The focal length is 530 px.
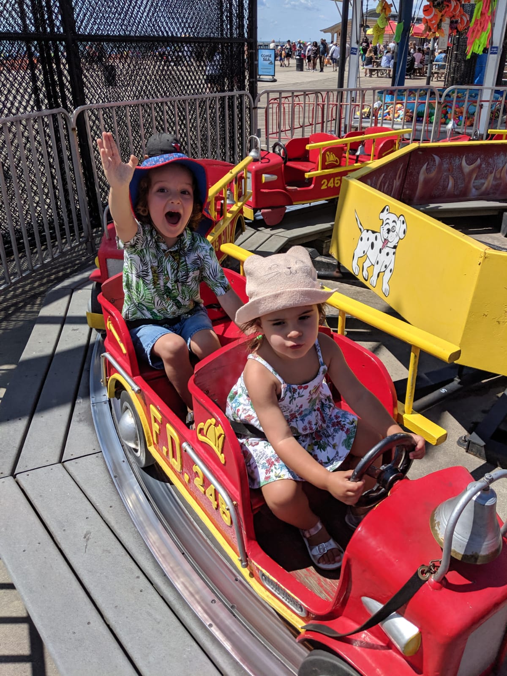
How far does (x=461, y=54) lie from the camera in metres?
16.3

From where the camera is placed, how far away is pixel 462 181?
7.38m

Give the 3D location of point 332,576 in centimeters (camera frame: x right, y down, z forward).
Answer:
(30, 89, 199)

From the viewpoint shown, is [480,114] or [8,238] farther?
[480,114]

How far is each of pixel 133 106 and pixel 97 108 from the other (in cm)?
80

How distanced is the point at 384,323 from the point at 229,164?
10.3 feet

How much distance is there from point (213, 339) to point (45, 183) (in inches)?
140

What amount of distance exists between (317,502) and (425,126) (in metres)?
10.6

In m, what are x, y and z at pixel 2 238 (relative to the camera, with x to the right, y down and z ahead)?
(-2.18, -0.86, 4.58)

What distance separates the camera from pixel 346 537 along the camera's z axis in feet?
7.04

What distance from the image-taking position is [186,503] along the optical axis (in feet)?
8.29

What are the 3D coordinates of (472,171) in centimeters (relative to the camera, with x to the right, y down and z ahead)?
(304, -231, 733)

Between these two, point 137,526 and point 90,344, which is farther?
point 90,344

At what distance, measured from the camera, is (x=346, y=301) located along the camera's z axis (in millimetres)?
2652

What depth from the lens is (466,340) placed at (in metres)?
2.90

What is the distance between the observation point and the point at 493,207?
24.2ft

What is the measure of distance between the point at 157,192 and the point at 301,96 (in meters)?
20.3

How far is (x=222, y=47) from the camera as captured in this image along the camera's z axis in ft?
22.9

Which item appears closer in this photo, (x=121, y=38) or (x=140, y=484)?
(x=140, y=484)

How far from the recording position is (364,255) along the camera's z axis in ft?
13.3

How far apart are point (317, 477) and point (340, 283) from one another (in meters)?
3.95

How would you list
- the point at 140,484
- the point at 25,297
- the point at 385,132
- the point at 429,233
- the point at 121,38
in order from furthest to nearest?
1. the point at 385,132
2. the point at 121,38
3. the point at 25,297
4. the point at 429,233
5. the point at 140,484

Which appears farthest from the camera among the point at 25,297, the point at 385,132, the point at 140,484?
the point at 385,132
